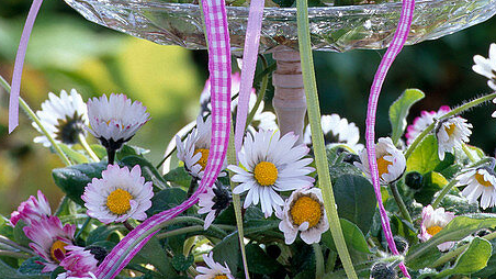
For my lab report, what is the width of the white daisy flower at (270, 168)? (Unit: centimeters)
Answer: 2.7
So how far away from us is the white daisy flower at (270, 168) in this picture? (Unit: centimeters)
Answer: 76.5
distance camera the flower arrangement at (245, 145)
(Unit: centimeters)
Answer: 76.6
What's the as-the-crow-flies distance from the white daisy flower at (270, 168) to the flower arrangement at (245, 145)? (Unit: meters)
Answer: 0.011
